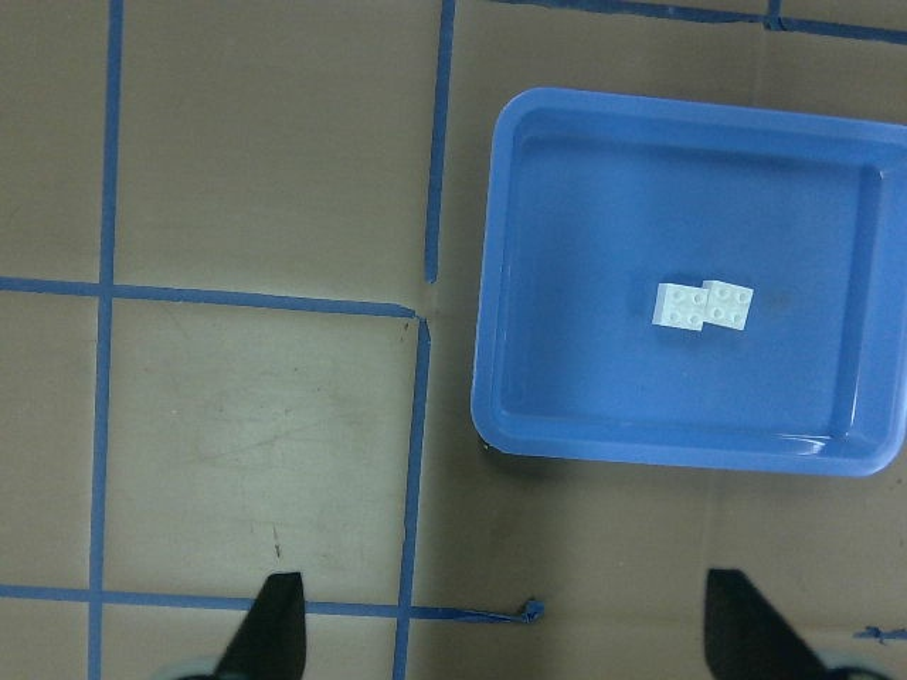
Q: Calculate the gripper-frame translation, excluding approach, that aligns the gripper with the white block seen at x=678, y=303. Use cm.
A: 15.1 cm to the right / 4.8 cm up
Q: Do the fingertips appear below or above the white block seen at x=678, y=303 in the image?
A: below
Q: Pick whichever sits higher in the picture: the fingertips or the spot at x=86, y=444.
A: the spot at x=86, y=444
